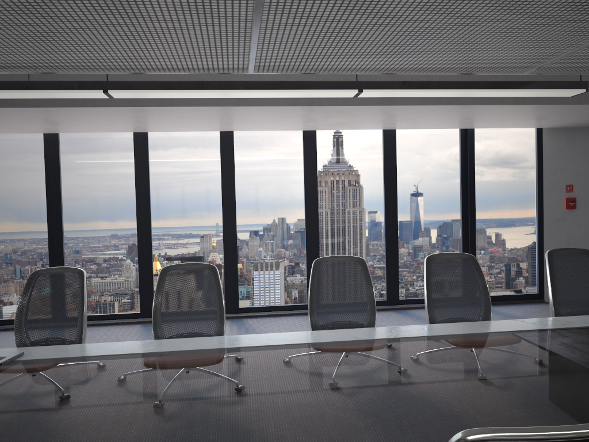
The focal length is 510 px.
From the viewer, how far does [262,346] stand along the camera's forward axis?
9.62 ft

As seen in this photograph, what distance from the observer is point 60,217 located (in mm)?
6776

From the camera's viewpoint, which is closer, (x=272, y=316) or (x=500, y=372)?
(x=500, y=372)

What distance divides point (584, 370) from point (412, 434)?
1115mm

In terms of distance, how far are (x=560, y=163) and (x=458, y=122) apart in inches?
80.4

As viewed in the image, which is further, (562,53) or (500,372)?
(562,53)

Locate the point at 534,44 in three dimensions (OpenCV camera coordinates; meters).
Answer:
(1.18, -0.87, 2.50)

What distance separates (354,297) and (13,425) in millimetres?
2279

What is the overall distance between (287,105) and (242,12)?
318 cm

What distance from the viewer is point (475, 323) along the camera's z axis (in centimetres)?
332

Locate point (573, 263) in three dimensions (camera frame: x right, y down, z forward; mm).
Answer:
(2086, 317, 3819)

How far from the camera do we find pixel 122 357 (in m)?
2.79

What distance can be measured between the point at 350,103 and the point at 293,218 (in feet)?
7.66

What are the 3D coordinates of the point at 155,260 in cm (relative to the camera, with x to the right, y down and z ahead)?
(-189, 54, 695)

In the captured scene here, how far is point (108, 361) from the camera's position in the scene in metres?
2.74

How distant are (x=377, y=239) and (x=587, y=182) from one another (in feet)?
10.7

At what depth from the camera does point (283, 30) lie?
7.23ft

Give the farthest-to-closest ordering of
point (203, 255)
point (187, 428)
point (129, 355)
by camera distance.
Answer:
point (203, 255), point (129, 355), point (187, 428)

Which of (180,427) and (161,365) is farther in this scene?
(161,365)

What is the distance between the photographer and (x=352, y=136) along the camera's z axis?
23.7ft

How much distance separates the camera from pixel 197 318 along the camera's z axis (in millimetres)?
3426

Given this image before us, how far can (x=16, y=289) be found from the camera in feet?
22.2

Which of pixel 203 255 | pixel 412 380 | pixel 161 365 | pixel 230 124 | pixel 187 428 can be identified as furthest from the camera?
pixel 203 255
